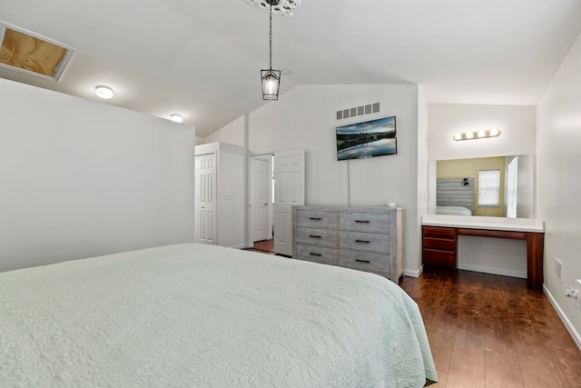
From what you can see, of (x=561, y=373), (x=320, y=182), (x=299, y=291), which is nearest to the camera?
(x=299, y=291)

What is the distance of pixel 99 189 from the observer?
2.79 metres

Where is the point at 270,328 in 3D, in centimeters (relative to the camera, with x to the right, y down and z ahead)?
(-6, 43, 82)

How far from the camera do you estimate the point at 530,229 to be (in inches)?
126

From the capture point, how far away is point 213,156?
203 inches

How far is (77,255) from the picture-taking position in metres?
2.63

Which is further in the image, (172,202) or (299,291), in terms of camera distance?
(172,202)

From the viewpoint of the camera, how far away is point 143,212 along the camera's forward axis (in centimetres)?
318

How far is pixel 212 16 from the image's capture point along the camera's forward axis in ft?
9.39

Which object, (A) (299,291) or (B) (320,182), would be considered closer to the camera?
(A) (299,291)

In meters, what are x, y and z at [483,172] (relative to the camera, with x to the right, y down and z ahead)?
(2.89, -0.33, 3.88)

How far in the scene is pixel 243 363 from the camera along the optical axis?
25.6 inches

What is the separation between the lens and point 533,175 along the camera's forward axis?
349 centimetres

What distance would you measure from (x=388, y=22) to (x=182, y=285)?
2.68 meters

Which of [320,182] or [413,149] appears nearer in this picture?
[413,149]

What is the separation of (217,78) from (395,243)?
371 cm

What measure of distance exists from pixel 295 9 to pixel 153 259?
89.6 inches

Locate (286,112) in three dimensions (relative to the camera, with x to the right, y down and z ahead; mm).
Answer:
(-78, -1566, 4965)

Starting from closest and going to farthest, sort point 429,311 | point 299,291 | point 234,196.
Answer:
point 299,291 → point 429,311 → point 234,196

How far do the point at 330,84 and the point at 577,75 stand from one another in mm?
2934

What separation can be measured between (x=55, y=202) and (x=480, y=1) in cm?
399

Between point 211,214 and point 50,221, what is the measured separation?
9.30 ft

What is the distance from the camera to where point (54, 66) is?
10.6 ft
